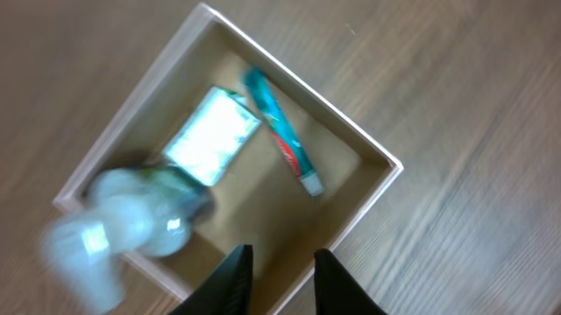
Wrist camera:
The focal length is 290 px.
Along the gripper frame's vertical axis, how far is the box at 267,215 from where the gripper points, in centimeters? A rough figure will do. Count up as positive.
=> -12
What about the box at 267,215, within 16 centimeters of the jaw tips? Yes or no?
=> No.
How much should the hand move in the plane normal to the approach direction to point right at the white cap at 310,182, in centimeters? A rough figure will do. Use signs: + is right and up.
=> (+3, -8)
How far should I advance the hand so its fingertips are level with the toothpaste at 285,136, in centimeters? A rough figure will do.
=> 20
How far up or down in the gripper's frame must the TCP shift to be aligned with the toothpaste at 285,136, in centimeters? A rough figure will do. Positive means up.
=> -3
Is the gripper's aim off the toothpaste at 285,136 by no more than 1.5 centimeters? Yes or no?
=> No.
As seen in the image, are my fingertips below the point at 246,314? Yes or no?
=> No.
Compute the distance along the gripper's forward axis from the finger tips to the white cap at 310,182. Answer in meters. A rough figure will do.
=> 0.18
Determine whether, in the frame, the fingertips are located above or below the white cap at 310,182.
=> Below.
